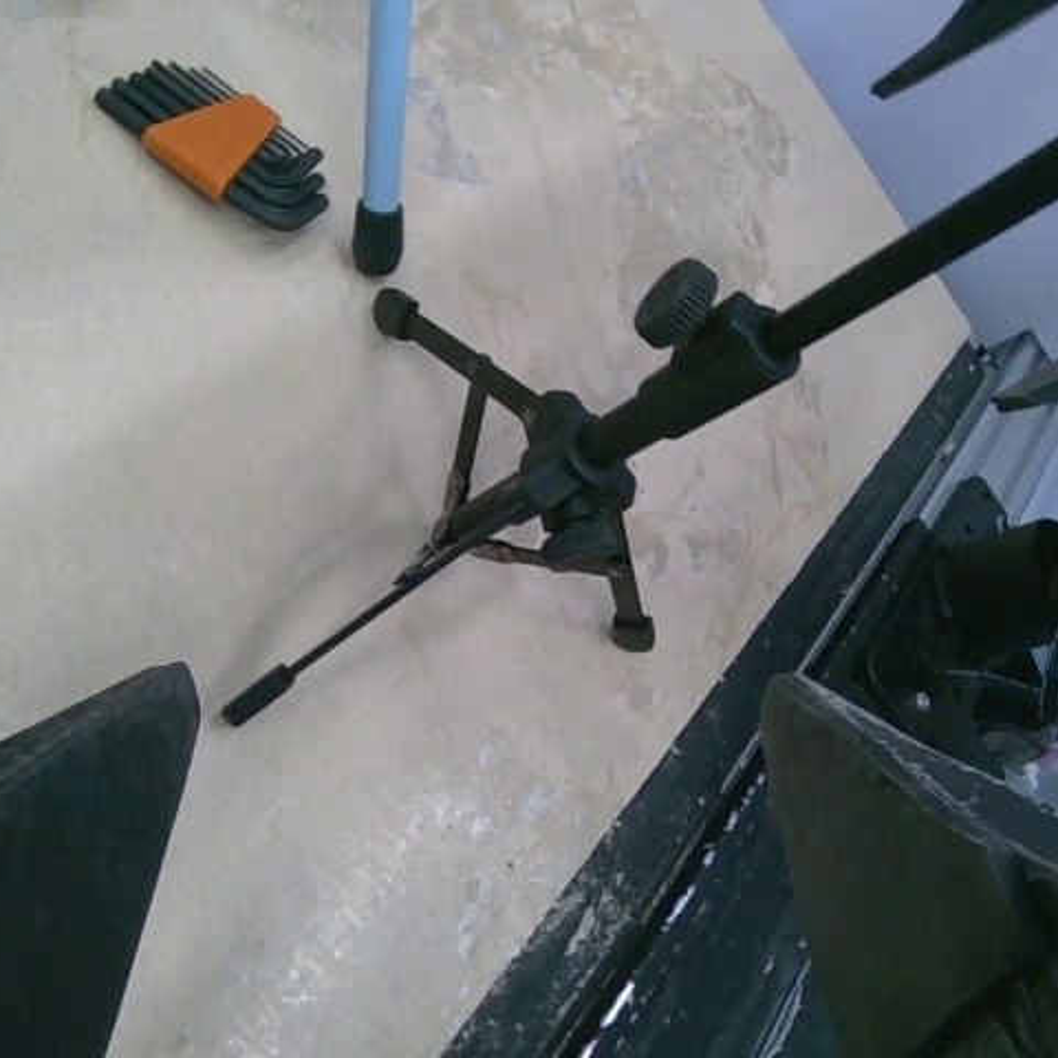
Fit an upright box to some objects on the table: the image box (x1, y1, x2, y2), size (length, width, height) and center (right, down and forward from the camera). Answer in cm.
hex key set: [95, 60, 328, 231], [7.7, 4.5, 1.7], [-11.0, -13.4, 33.6] cm
black round base: [353, 203, 403, 278], [2.1, 1.4, 2.5], [-5.9, -10.7, 35.8] cm

